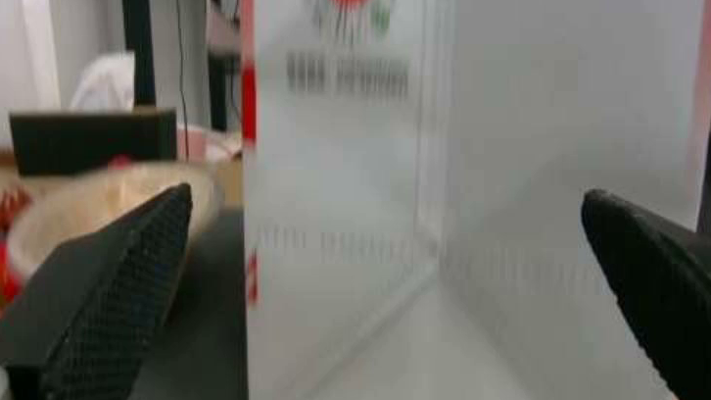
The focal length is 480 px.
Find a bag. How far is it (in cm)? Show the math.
Pixel: (485, 4)
Opposite edges: (245, 163), (703, 163)
Size in pixels = 703 - 245 = 458 px
Physical size ≈ 19.1 cm
Depth = focal length * physical size / size in pixels = 480 * 19.1 / 458 = 20.0 cm
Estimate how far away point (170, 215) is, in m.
0.108
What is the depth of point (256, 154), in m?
0.233
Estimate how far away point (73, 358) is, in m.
0.071
